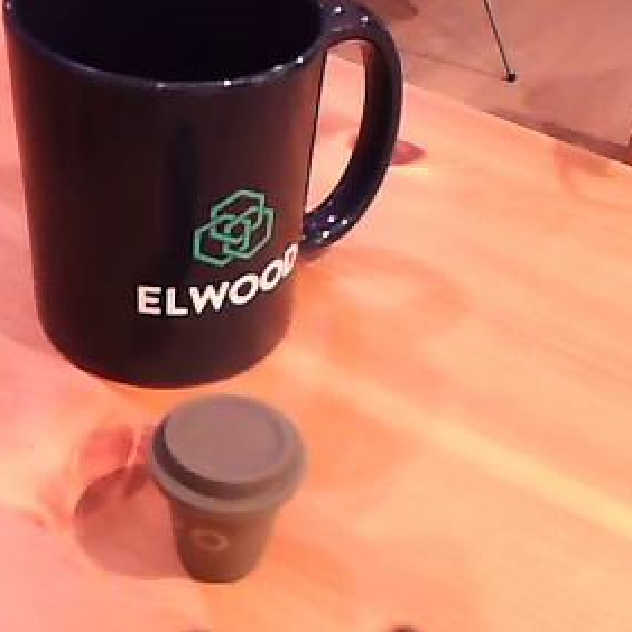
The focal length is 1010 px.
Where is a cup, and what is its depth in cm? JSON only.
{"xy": [227, 456], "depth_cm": 22.7}
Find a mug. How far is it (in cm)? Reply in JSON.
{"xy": [166, 57], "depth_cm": 30.1}
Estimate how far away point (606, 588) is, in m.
0.262
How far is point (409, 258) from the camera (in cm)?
34.9
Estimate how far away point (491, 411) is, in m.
0.302
